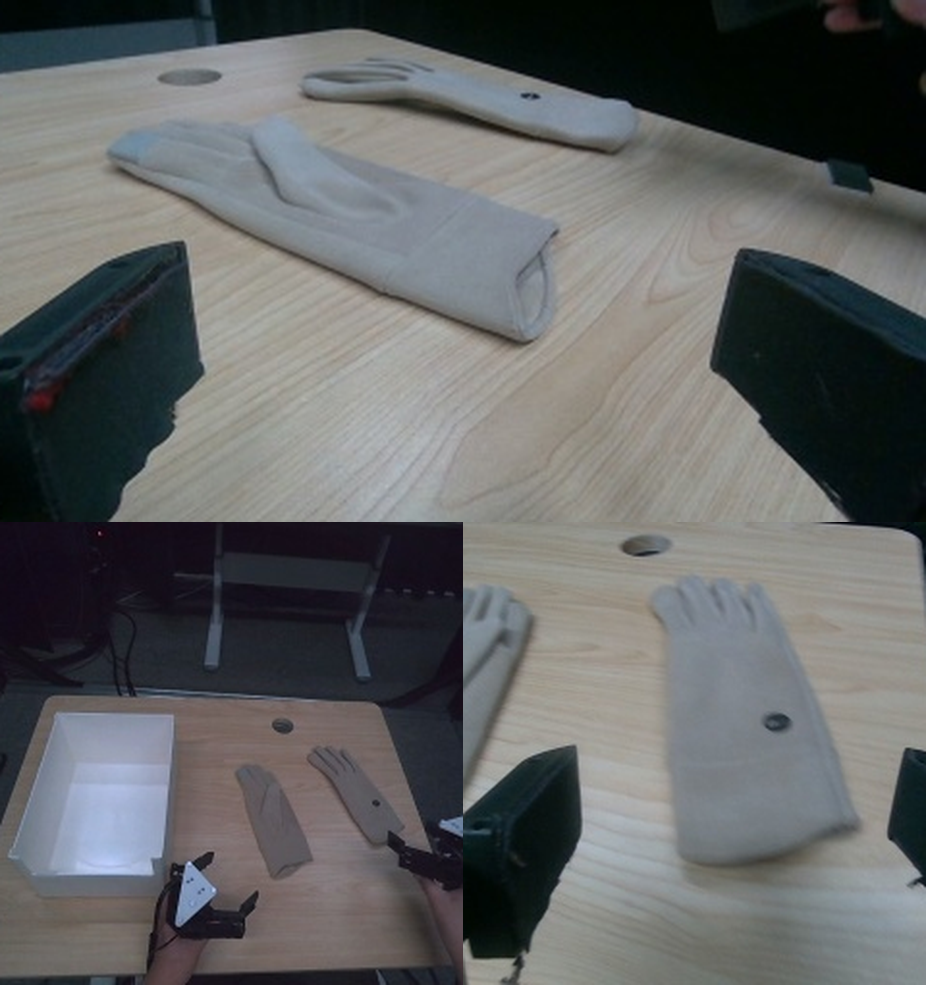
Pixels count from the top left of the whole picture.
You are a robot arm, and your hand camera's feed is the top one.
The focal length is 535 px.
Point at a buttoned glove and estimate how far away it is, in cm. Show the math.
Location: (487, 99)
Edges: (317, 72), (636, 130)
Span in the image = √((636 − 317)² + (130 − 72)²) = 324 px
Real span ≈ 24.3 cm
Distance = focal length × real span / span in the image = 535 × 24.3 / 324 = 40.1 cm
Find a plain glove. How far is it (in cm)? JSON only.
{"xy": [352, 215], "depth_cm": 25.2}
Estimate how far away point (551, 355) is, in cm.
19.0
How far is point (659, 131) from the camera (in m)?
0.39
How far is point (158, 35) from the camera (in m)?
1.31
